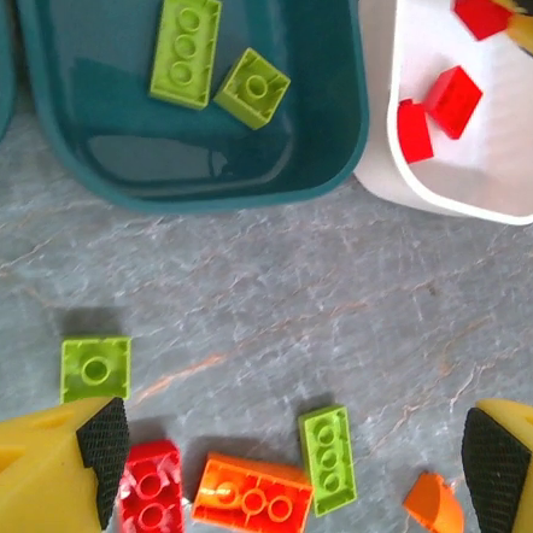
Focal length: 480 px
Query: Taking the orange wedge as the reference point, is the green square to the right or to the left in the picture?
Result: left
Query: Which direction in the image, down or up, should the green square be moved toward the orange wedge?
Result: down
